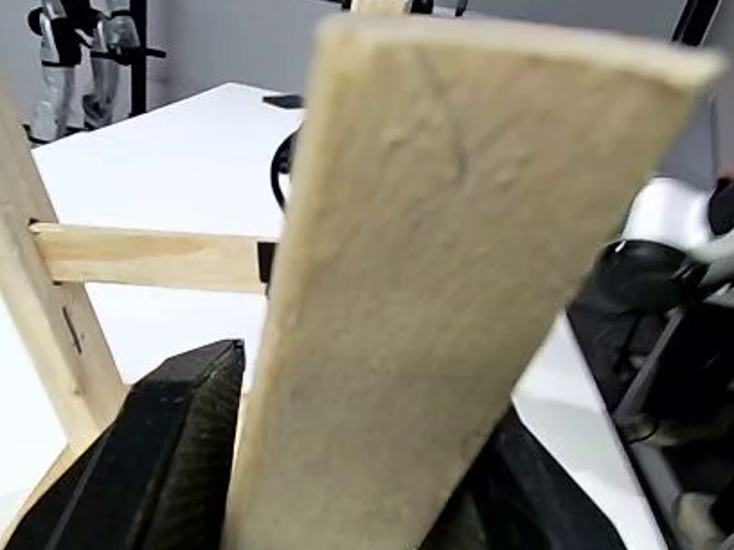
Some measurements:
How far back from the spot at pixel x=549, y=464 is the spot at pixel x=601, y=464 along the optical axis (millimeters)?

332 mm more distance.

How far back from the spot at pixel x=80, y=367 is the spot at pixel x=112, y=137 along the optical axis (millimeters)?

595 mm more distance.

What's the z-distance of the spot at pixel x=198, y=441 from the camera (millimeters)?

It's roughly 65 mm from the lens.

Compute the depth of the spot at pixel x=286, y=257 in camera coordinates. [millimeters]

About 52 mm.

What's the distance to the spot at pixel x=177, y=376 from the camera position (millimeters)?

It's 70 mm away.

